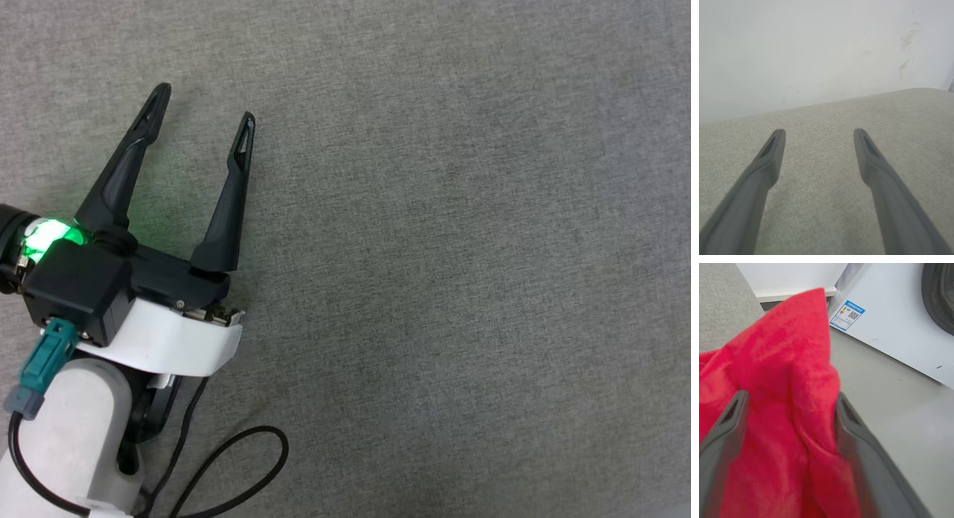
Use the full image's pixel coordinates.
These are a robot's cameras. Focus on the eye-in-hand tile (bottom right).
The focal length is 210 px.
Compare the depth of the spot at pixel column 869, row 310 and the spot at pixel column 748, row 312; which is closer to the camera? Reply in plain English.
I'd say the spot at pixel column 748, row 312.
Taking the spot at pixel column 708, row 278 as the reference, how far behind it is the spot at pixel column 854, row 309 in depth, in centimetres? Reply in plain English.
Around 52.1 centimeters, I think.
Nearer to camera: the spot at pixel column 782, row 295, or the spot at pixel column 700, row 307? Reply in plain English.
The spot at pixel column 700, row 307 is in front.
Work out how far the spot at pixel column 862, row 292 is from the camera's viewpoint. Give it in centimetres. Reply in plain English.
About 67.4 centimeters from the camera.
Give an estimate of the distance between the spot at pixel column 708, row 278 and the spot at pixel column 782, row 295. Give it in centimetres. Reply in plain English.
Looks like 44.2 centimeters.
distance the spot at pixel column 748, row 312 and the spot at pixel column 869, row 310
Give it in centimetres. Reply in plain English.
Roughly 56.5 centimeters in a straight line.
